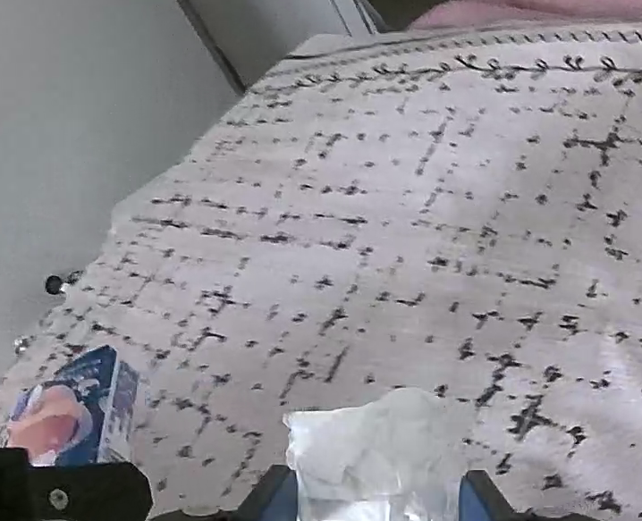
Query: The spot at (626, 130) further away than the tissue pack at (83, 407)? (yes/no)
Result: Yes
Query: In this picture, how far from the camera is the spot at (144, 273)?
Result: 17 in
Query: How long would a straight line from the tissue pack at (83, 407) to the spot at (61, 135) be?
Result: 51 in
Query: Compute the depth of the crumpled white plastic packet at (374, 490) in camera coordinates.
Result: 5 in
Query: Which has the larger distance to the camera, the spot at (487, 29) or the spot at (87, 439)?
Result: The spot at (487, 29)
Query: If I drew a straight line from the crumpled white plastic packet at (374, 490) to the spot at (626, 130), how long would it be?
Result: 10 in
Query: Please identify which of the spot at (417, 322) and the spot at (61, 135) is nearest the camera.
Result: The spot at (417, 322)
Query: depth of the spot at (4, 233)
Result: 51 in
